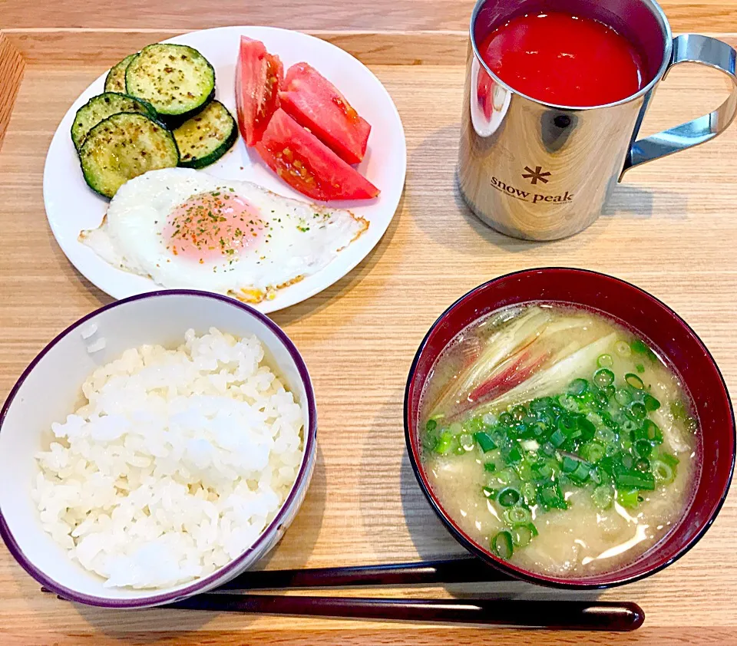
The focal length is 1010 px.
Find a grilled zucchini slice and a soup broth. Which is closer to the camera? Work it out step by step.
Grilled zucchini slice: pixel (125, 151), depth ≈ 44.7 cm
Soup broth: pixel (559, 440), depth ≈ 34.9 cm
Comparison: 34.9 < 44.7
Answer: soup broth
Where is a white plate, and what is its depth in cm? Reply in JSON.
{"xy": [240, 162], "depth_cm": 46.8}
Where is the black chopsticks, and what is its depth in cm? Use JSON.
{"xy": [408, 608], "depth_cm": 35.6}
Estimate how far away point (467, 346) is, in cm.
37.1
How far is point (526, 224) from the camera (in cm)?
42.6
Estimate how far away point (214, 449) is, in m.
0.35
